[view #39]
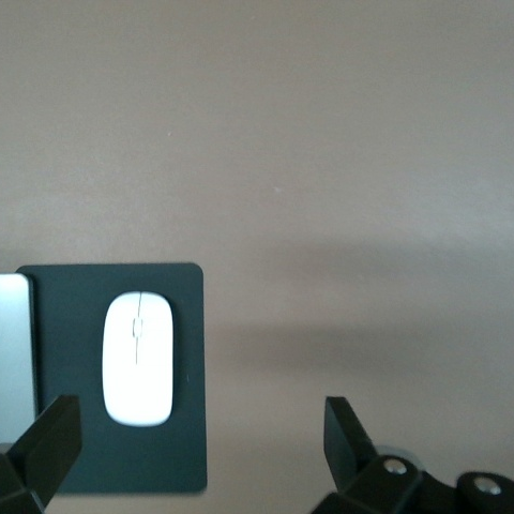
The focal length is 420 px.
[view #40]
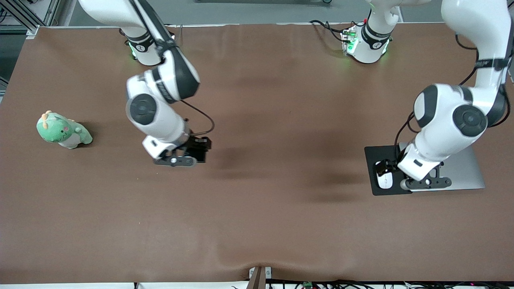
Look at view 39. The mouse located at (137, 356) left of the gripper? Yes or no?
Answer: Yes
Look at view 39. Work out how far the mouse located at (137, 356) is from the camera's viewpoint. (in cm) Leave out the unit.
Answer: 34.4
